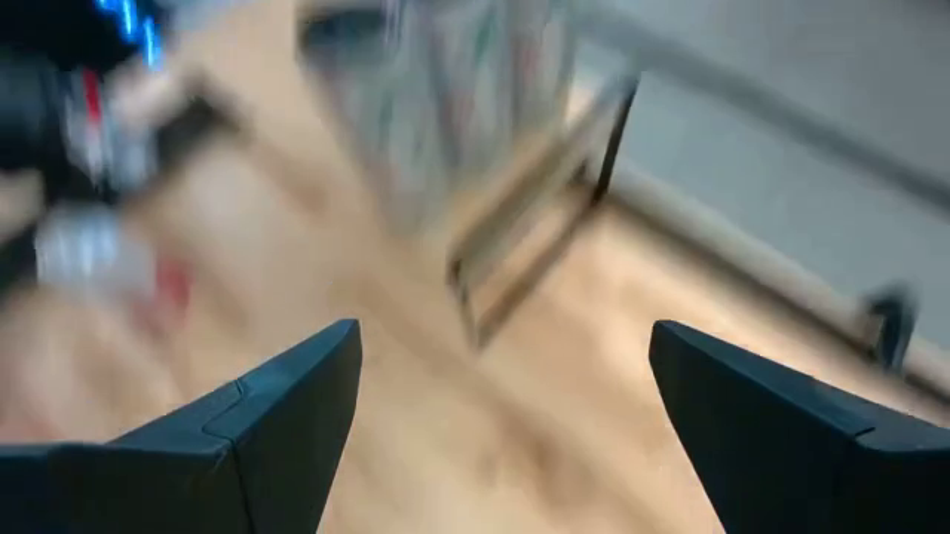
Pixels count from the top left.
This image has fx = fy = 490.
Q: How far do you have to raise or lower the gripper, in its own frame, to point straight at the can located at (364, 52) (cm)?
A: Up: 6.9 centimetres.
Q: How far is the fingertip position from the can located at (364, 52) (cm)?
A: 17.1 centimetres.
